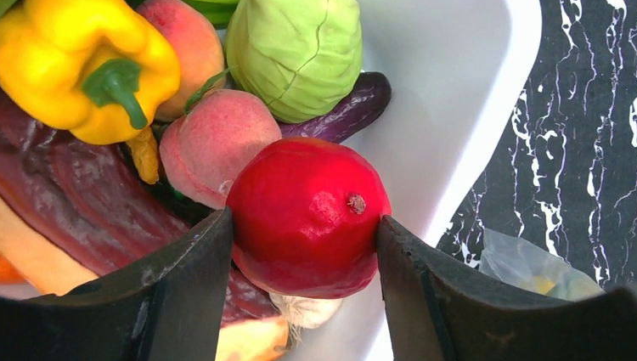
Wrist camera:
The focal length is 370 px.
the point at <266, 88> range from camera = 8.7 inches
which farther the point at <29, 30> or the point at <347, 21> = The point at <347, 21>
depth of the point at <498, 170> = 14.3 inches
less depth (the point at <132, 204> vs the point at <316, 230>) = The point at <316, 230>
